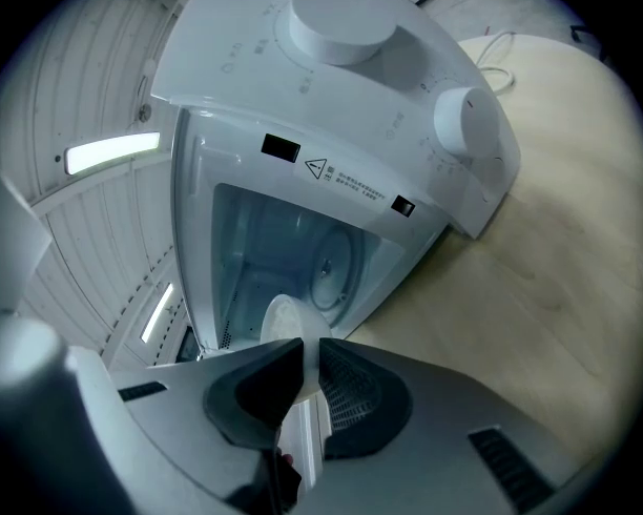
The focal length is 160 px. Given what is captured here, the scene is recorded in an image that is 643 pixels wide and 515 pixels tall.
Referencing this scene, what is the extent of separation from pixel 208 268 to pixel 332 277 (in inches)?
8.19

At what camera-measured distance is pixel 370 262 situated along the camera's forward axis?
20.1 cm

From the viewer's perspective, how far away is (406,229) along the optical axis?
13.6 centimetres

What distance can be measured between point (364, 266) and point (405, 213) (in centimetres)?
10.0

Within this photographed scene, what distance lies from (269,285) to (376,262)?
1.061 feet

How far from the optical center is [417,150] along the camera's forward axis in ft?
0.221

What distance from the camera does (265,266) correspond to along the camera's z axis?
0.447 m

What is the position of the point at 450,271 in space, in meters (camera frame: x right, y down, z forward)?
(0.140, 0.015, 0.148)

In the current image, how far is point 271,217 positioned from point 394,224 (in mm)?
313

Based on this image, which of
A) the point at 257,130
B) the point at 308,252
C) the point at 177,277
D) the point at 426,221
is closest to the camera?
the point at 257,130

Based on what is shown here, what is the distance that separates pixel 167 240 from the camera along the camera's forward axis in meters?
2.364

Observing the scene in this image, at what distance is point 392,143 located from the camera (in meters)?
0.065

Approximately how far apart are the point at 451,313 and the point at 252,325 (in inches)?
13.23

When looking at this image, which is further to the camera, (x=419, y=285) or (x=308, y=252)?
(x=308, y=252)

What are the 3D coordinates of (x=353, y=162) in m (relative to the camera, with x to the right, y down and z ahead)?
(0.020, -0.058, 0.088)

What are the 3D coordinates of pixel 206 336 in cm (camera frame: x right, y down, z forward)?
(-17.3, 12.0, 19.2)

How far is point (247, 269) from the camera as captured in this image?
1.375 feet

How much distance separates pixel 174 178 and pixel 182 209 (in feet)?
0.076

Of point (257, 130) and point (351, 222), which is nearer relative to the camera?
point (257, 130)

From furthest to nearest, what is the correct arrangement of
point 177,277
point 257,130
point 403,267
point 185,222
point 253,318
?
point 177,277
point 253,318
point 403,267
point 185,222
point 257,130

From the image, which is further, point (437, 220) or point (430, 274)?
point (430, 274)

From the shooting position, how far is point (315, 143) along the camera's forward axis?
0.257 ft

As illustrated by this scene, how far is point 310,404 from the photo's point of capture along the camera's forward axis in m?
0.232
